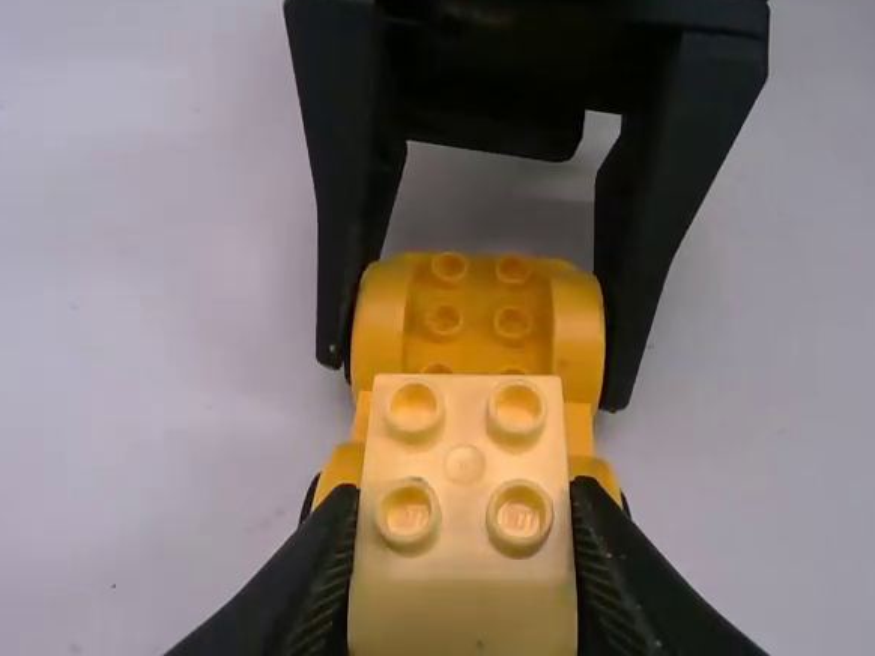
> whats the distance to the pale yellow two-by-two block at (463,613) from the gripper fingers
1.6 cm from the fingertips.
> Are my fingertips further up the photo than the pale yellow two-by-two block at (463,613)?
Yes.
